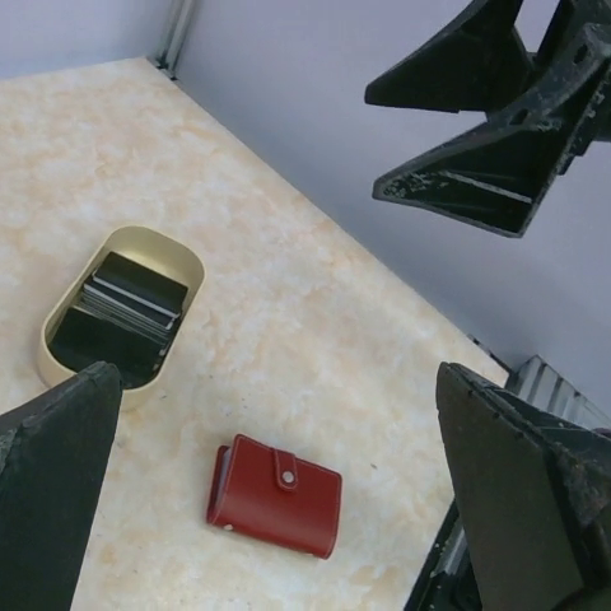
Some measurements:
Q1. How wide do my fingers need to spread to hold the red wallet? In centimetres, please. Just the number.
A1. 7.3

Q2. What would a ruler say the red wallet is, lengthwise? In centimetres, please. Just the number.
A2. 10.9

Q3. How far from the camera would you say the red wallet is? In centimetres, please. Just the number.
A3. 44.8

